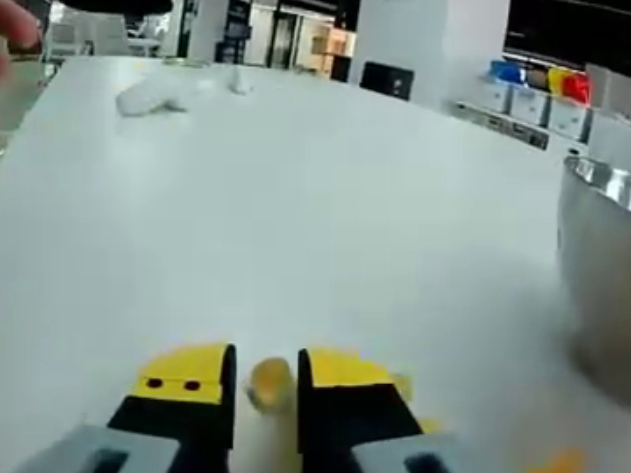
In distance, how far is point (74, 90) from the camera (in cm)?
51.6

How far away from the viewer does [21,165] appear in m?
0.222

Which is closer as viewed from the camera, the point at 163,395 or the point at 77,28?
the point at 163,395

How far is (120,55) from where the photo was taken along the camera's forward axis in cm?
169.3

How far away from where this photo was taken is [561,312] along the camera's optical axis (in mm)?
205

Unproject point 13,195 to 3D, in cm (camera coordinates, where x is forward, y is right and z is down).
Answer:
(18.5, -19.9, -1.8)

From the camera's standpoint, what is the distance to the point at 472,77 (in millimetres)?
2407

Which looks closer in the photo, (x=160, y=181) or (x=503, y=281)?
(x=503, y=281)

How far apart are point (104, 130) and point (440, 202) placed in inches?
14.34

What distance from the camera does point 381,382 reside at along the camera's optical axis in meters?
0.092

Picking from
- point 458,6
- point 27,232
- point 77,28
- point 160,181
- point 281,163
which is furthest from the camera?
point 77,28

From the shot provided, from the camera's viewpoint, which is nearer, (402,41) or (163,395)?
(163,395)

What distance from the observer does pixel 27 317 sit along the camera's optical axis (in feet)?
0.375

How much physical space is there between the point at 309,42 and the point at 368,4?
2.702 metres

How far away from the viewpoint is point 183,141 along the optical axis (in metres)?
0.366

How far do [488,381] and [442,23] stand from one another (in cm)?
289.0

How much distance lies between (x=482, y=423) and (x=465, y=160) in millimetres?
505

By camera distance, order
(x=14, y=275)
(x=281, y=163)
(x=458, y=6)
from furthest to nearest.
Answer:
(x=458, y=6)
(x=281, y=163)
(x=14, y=275)

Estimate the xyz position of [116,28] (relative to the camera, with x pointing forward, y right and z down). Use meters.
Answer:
(1.694, -1.162, -1.201)

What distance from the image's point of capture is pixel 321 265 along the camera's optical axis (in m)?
0.210

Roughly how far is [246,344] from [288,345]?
1.7cm

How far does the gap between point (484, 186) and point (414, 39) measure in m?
2.672

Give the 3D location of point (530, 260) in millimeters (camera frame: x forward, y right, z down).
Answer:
(269, 177, 27)
